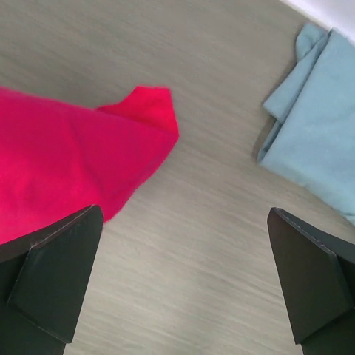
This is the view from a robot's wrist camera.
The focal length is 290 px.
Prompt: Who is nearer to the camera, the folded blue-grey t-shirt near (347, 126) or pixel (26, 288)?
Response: pixel (26, 288)

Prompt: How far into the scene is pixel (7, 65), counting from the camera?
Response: 385 millimeters

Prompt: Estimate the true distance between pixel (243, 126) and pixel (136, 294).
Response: 284 millimeters

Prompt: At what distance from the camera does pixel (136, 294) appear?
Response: 405 millimeters

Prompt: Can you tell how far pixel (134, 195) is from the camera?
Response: 405 millimeters

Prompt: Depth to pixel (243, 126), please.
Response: 424 millimeters

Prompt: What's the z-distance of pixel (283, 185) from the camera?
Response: 431 millimeters

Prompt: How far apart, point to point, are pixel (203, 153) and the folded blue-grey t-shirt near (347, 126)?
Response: 212 millimeters

